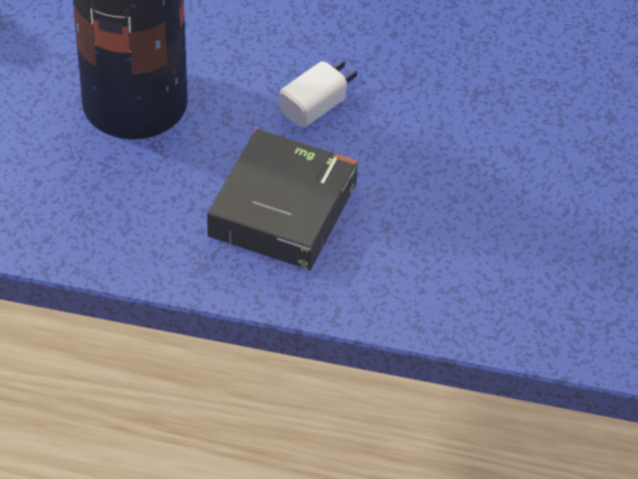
the point at (x=324, y=105) range from camera	1.66 metres.
lens-to-point at (x=258, y=142) distance	1.62 metres.
camera depth of the box near (x=282, y=199)	1.59 metres.
the box near (x=282, y=199) → the charger near (x=314, y=93) length	0.10 metres.
the charger near (x=314, y=93) observed depth	1.66 metres.
